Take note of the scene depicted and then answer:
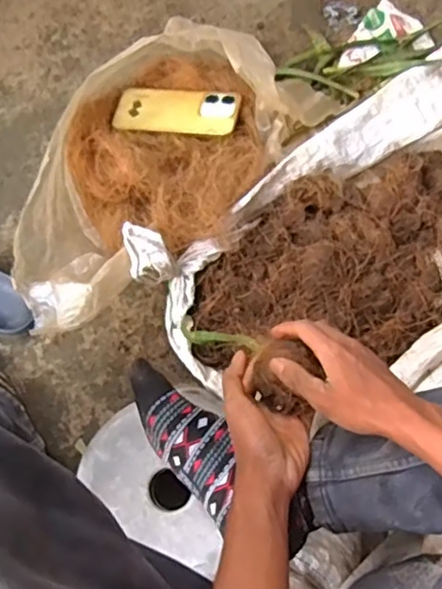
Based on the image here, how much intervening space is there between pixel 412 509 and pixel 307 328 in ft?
0.598

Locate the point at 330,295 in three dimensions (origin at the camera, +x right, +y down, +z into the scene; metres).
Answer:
(0.135, 0.002, 0.753)

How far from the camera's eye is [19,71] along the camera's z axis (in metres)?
0.992

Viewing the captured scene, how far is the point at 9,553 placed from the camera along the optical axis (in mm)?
311

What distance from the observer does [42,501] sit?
1.146 feet

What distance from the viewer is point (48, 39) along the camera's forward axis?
101.1cm

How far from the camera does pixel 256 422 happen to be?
518 mm

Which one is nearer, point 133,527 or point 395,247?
point 133,527

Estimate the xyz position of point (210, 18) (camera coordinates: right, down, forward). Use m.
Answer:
(-0.014, -0.430, 0.998)

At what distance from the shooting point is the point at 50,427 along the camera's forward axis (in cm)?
79.4

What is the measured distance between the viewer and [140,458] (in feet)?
2.060

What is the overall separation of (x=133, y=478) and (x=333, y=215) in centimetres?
40.9

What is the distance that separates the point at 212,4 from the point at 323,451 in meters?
0.752

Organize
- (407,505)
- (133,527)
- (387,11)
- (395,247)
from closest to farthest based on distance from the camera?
1. (407,505)
2. (133,527)
3. (395,247)
4. (387,11)

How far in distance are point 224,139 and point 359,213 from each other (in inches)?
7.76

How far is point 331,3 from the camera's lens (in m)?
0.984

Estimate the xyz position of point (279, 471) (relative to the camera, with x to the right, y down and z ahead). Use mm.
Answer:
(49, 148, 508)

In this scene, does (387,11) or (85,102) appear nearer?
(85,102)

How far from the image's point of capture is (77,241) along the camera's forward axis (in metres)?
0.824

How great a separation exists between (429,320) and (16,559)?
0.569 meters

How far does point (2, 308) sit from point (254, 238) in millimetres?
345

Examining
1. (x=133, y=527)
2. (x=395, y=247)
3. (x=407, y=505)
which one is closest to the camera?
(x=407, y=505)

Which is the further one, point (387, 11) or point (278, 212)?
point (387, 11)
